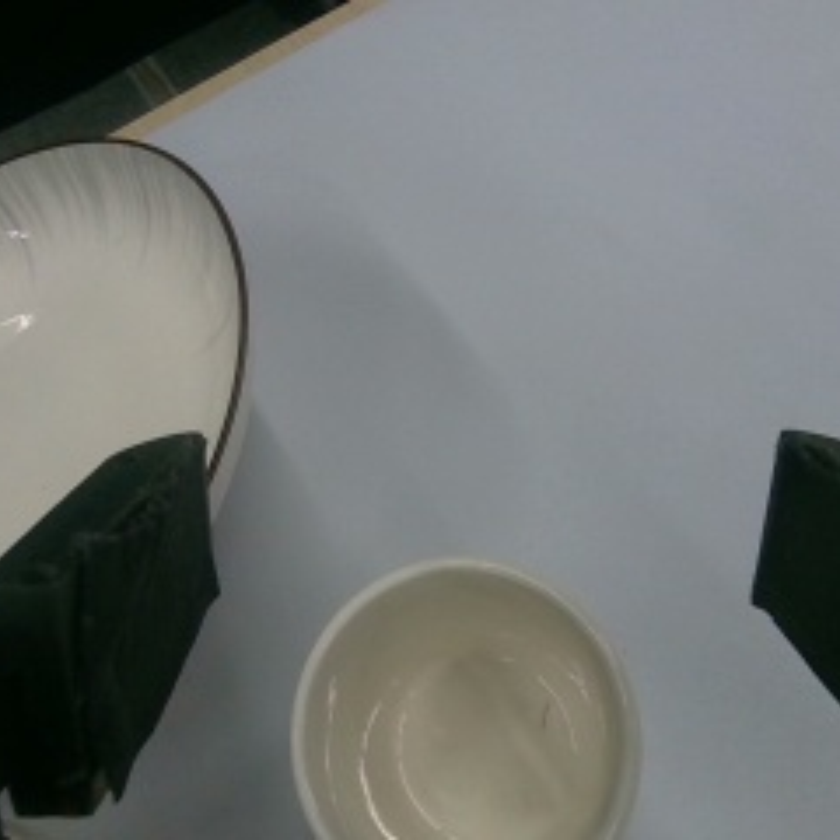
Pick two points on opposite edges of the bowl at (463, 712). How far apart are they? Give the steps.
Physical span ≈ 6.1 cm
Opposite edges: (295, 698), (631, 698)
Apparent span = 631 - 295 = 336 px
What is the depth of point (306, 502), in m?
0.234
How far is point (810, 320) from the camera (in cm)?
23.4
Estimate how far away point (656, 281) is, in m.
0.249
